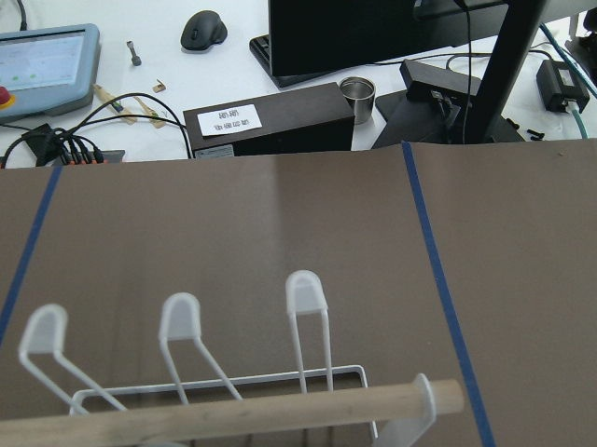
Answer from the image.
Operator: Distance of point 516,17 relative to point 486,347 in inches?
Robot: 14.1 in
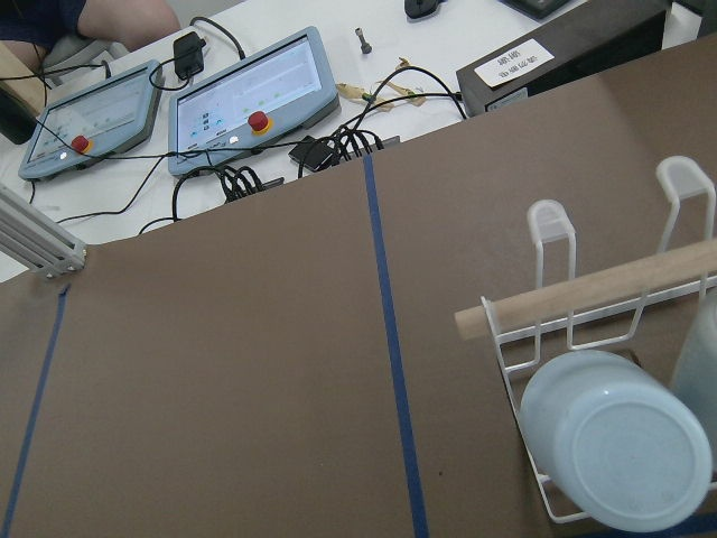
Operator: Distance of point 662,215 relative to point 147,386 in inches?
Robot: 19.3 in
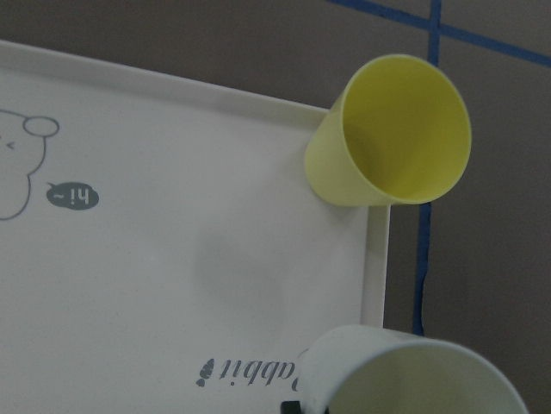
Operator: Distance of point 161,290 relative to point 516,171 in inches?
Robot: 11.5 in
